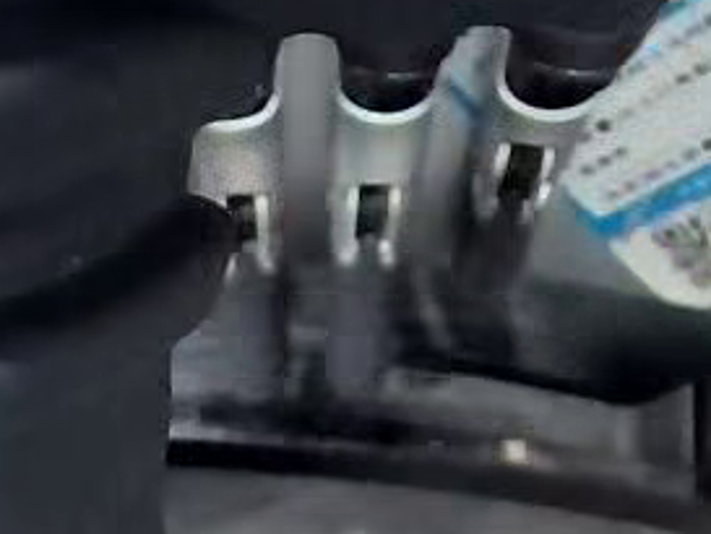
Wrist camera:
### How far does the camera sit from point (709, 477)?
Around 161 millimeters

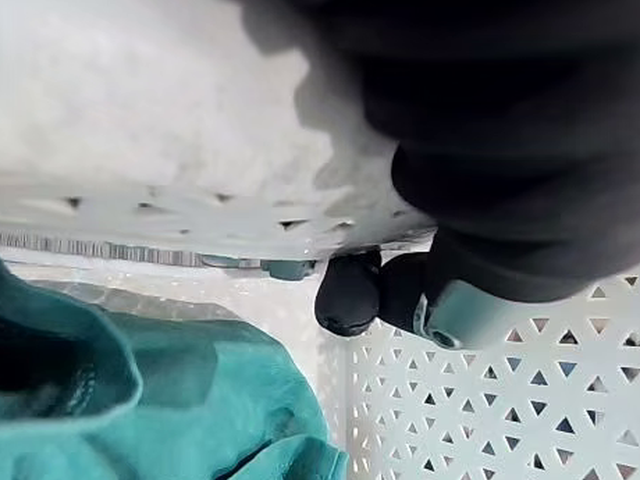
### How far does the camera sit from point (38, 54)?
Around 47 millimeters

